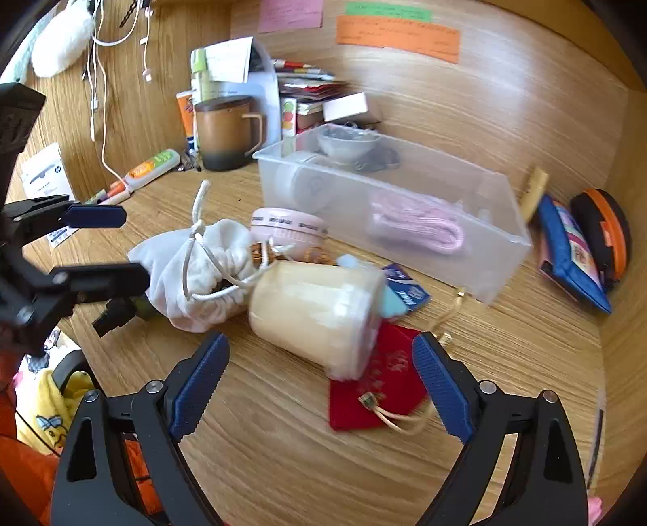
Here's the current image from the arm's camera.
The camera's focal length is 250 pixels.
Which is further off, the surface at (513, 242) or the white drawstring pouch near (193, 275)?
The more distant is the surface at (513, 242).
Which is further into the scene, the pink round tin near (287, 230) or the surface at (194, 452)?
The more distant is the pink round tin near (287, 230).
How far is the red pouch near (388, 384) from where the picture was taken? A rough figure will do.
About 13 cm.
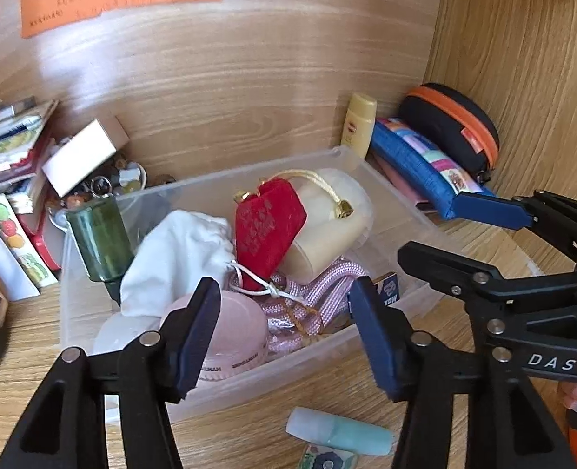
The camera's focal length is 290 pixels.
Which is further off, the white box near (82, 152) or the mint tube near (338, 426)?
The more distant is the white box.
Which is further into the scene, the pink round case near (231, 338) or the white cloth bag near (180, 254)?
The more distant is the white cloth bag.
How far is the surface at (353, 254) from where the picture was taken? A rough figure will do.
About 27 cm.
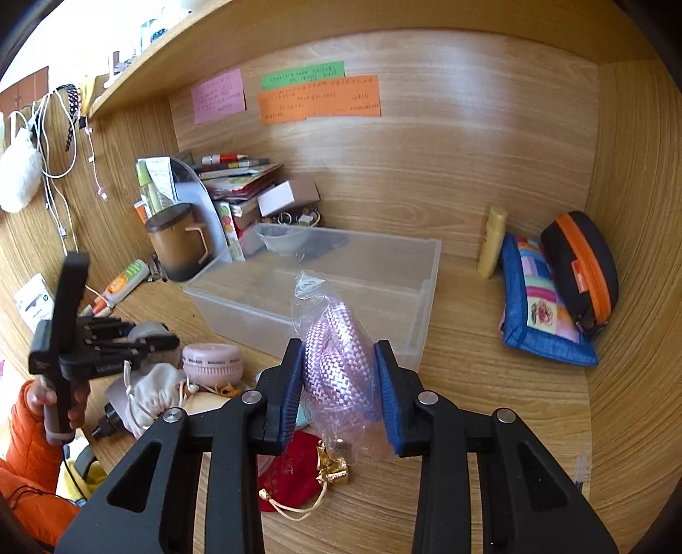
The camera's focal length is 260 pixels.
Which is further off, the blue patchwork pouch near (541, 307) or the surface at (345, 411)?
The more distant is the blue patchwork pouch near (541, 307).
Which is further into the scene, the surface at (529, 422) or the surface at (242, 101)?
The more distant is the surface at (242, 101).
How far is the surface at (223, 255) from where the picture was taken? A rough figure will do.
About 32 cm.
